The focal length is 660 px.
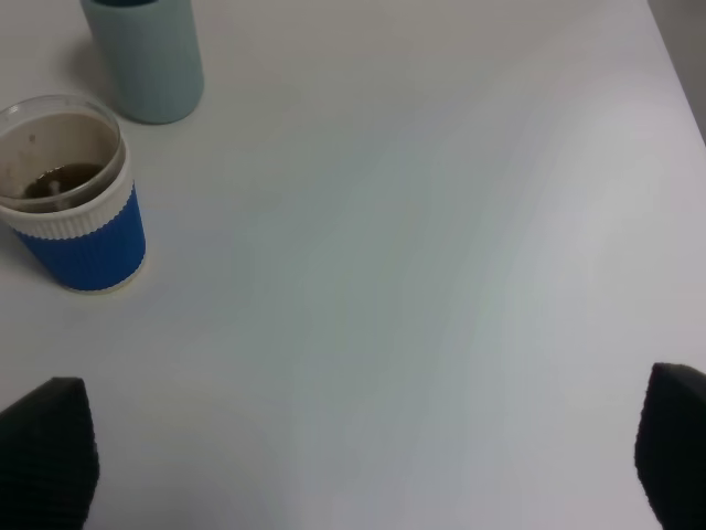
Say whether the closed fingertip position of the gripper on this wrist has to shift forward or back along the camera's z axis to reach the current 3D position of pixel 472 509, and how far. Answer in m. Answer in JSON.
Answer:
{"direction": "forward", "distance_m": 0.201}

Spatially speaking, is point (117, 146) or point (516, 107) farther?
point (516, 107)

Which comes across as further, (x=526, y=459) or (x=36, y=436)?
(x=526, y=459)

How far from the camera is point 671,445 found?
0.112 m

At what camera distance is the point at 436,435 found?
0.343 metres

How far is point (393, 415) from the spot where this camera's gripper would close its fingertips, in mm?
235

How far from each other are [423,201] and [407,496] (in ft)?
0.647

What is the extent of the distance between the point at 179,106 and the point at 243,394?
8.43 inches

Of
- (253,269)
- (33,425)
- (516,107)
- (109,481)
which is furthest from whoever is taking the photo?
(516,107)

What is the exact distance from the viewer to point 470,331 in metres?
0.383

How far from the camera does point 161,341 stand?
14.62 inches

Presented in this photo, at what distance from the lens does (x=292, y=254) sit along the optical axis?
411mm

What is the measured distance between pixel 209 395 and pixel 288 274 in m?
0.089

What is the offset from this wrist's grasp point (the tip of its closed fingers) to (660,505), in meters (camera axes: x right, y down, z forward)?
(0.049, 0.010, -0.003)

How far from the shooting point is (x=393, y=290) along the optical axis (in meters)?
0.398

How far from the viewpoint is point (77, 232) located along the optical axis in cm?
32.9

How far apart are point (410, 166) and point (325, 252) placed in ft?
0.319

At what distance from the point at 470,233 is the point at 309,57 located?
20.9cm

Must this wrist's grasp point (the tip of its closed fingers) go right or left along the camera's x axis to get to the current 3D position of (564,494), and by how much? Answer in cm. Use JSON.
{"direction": "right", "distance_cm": 9.9}

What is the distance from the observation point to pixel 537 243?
42.6 centimetres

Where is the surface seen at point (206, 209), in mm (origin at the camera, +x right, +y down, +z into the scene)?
(-93, -39, 430)

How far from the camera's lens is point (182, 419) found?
0.344 metres

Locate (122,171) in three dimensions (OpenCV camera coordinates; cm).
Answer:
(-11.3, -4.8, 33.1)

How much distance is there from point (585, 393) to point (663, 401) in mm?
261

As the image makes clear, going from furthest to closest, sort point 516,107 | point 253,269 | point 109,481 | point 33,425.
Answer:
1. point 516,107
2. point 253,269
3. point 109,481
4. point 33,425

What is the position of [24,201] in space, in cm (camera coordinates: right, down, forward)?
(-15.0, -3.1, 31.0)

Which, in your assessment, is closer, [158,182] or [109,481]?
[109,481]
